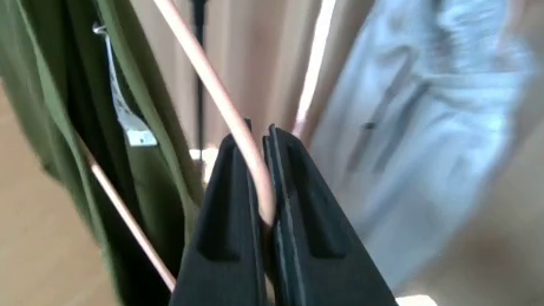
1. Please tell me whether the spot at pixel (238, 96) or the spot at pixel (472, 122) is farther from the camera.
spot at pixel (238, 96)
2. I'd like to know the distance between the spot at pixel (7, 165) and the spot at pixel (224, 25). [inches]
39.7
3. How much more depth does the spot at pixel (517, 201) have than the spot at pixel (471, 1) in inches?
14.5
